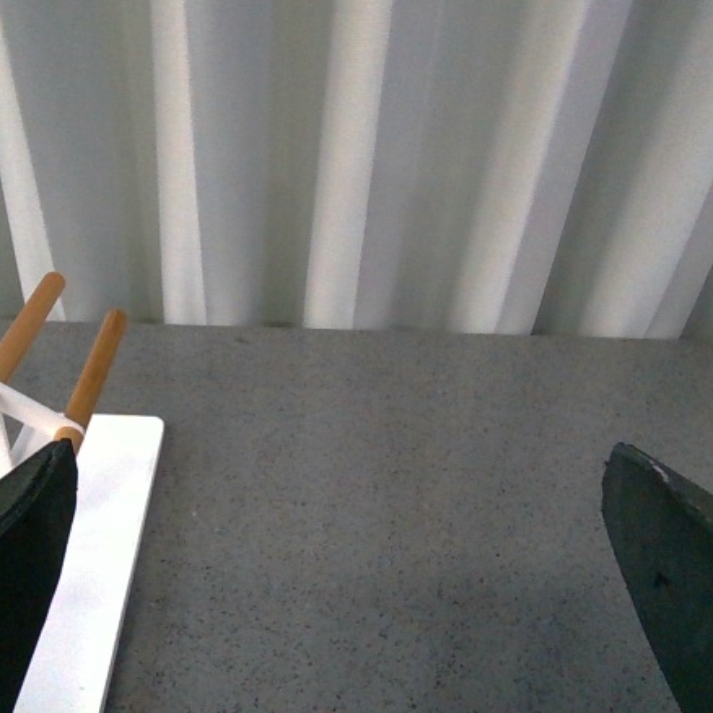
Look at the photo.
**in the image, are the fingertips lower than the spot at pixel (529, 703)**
nope

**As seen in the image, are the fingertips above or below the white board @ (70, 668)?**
above

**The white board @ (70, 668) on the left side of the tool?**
yep

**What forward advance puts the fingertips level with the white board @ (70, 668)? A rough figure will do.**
about 0.13 meters

